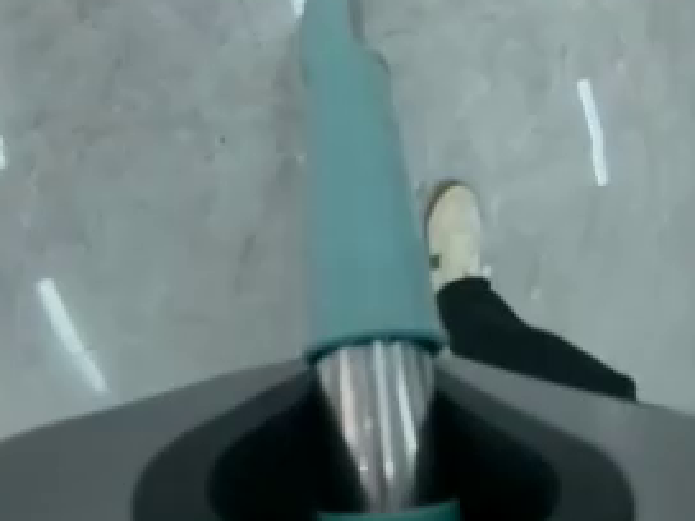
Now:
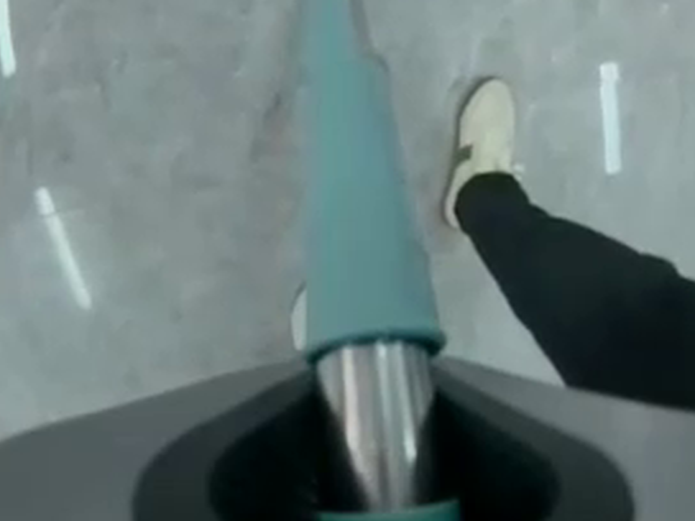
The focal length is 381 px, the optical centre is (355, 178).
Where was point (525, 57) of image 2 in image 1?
[484, 153]
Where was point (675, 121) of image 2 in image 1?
[645, 172]
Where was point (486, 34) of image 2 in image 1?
[443, 139]
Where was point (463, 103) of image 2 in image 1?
[429, 210]
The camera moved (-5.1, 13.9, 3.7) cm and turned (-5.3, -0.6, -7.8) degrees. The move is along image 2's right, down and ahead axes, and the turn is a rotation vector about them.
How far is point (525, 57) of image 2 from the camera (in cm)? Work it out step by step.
Match in image 1: (484, 153)
Lens distortion: too large to triangulate
Depth by eye ≈ 62.6 cm
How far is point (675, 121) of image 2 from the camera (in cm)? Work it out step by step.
Match in image 1: (645, 172)
Lens distortion: too large to triangulate
Depth by eye ≈ 72.2 cm
